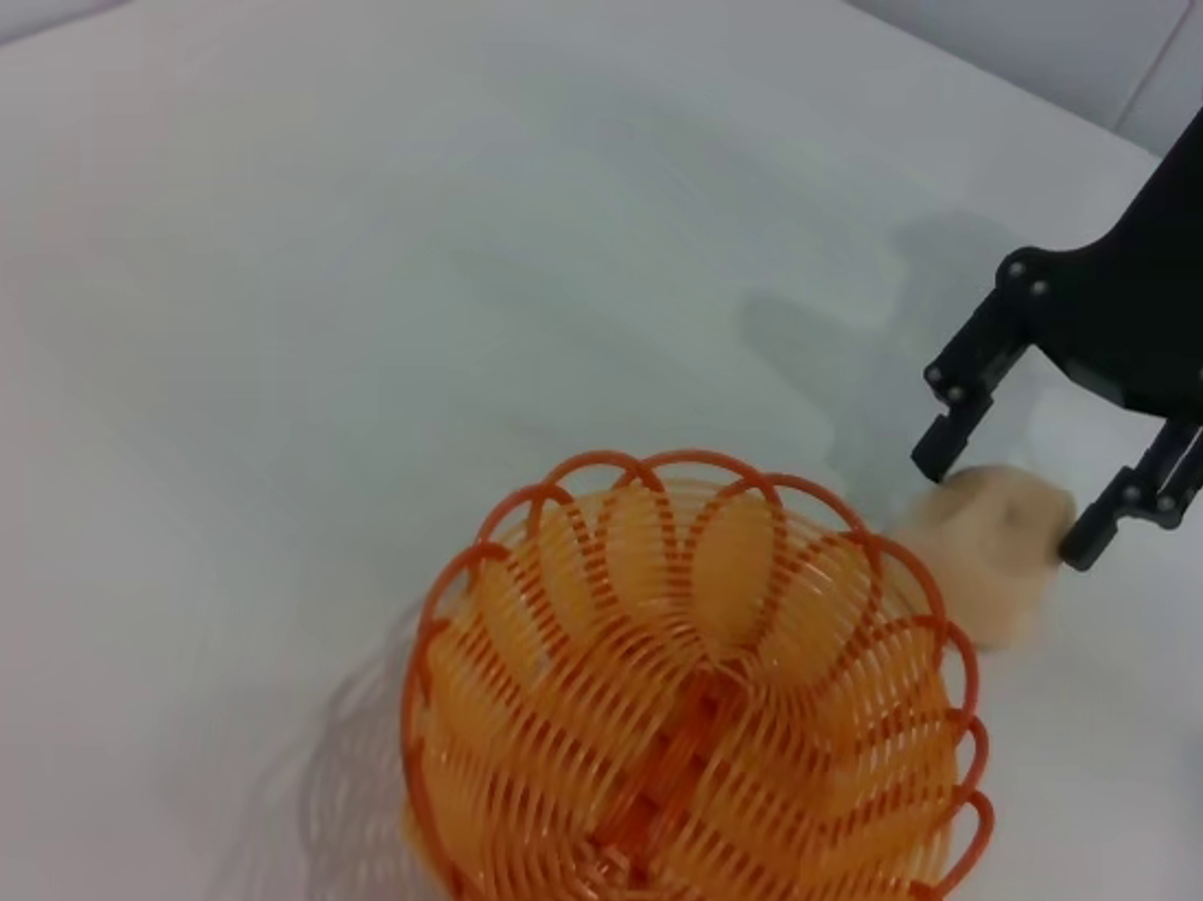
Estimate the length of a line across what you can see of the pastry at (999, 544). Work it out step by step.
Actual size ≈ 4.6 cm
Opposite edges: (944, 484), (1045, 594)
Size in pixels = √((1045 - 944)² + (594 - 484)²) = 149 px
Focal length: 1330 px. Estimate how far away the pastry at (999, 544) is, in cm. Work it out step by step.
Depth = focal length × actual size / size in pixels = 1330 × 4.6 / 149 = 41.1 cm
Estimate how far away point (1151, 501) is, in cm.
39.5
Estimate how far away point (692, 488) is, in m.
0.38
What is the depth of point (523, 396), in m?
0.46
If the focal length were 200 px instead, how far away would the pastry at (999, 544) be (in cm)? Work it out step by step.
Depth = focal length × actual size / size in pixels = 200 × 4.6 / 149 = 6.2 cm
